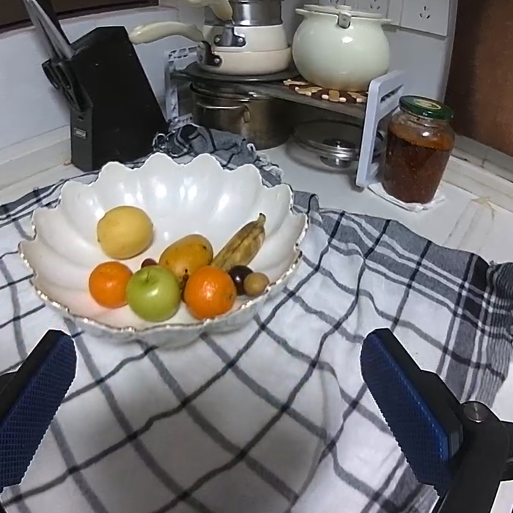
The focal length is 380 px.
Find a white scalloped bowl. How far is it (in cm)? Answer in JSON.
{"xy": [206, 198], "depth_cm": 47.1}
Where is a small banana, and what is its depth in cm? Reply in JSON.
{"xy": [244, 244], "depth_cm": 37.9}
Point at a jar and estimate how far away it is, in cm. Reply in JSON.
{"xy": [420, 131], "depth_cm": 45.4}
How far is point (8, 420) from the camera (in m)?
0.066
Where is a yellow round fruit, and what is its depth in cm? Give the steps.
Position in the image: (125, 231)
Opposite edges: (100, 244), (150, 219)
Span in the image = √((150 − 100)² + (244 − 219)²) = 56 px
True span ≈ 6.0 cm
Distance from the camera = focal length × true span / span in the image = 380 × 6.0 / 56 = 40.7 cm
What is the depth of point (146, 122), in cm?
61.8
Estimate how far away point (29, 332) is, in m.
0.329
